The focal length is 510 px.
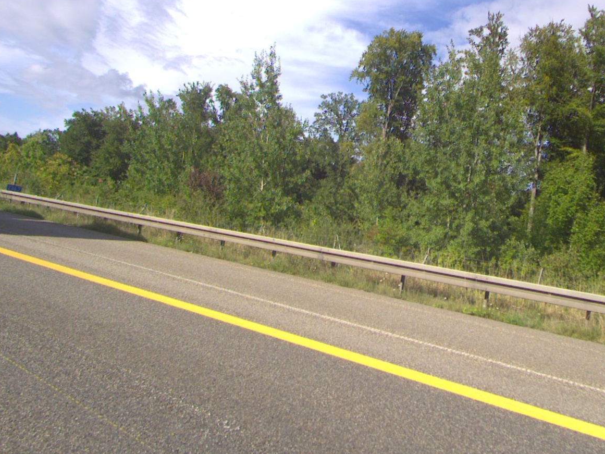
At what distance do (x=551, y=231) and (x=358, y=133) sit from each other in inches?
2086

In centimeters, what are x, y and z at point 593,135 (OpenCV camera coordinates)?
(2954, -892, 4857)

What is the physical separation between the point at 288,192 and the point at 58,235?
730 inches

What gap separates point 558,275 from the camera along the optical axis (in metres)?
17.1

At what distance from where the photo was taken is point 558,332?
28.1ft

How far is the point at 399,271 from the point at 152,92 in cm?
3203

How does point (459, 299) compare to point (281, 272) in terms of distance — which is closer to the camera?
point (459, 299)

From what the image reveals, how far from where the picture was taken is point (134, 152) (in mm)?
38056

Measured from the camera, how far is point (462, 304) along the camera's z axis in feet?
33.4

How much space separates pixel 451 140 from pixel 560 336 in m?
14.1

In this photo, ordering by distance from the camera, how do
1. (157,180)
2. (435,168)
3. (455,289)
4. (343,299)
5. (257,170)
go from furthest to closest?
(157,180), (257,170), (435,168), (455,289), (343,299)

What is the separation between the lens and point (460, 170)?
20974 millimetres

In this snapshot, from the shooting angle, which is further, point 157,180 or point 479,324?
point 157,180

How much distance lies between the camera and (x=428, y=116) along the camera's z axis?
24.2 m

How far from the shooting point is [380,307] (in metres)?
9.10

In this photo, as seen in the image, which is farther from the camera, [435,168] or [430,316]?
[435,168]

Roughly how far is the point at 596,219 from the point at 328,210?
58.0 ft

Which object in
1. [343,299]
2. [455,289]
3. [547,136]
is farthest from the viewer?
[547,136]

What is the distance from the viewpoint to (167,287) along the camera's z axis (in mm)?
8763

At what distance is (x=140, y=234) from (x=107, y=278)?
793 cm

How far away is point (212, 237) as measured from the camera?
15.1m

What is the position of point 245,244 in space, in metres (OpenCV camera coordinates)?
(-1.48, 0.44, 14.26)

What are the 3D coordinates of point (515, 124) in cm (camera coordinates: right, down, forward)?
(912, -422, 2093)
